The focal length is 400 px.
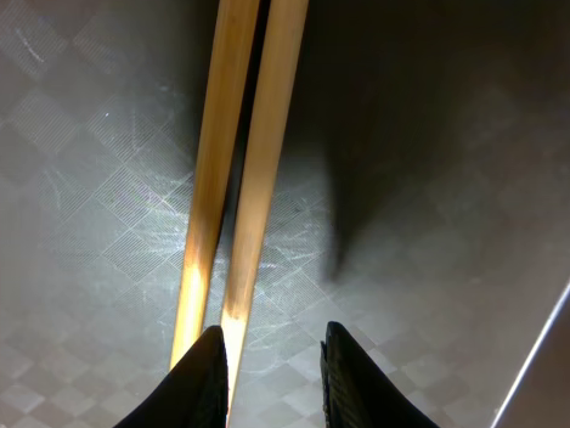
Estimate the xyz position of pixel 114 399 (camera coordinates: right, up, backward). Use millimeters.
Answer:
(-58, -63, -132)

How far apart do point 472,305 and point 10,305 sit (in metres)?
0.134

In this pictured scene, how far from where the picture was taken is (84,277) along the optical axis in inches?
4.27

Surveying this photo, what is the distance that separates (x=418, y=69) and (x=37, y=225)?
10.1cm

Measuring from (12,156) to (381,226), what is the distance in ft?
0.303

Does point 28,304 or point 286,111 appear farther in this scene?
point 28,304

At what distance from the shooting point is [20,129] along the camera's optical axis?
0.089 meters

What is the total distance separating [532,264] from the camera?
0.107m

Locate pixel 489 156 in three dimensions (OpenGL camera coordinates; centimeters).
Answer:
(4.7, 1.3, -9.3)

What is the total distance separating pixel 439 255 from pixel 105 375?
0.110m

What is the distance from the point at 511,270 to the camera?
108 millimetres

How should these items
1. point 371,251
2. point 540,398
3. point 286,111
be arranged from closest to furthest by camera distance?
point 286,111 → point 371,251 → point 540,398

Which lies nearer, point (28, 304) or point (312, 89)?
point (312, 89)

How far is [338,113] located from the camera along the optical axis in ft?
0.290

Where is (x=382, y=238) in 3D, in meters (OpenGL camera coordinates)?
(0.025, -0.006, -0.103)

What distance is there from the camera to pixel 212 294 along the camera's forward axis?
111 millimetres

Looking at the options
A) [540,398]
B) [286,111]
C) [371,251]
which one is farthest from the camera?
[540,398]

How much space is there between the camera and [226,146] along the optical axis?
8.7 centimetres

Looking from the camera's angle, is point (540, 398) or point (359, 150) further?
point (540, 398)

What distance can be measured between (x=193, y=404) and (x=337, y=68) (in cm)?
7.0

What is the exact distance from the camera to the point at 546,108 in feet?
0.289

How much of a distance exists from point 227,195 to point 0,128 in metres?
0.055

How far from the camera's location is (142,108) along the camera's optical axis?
8.7cm
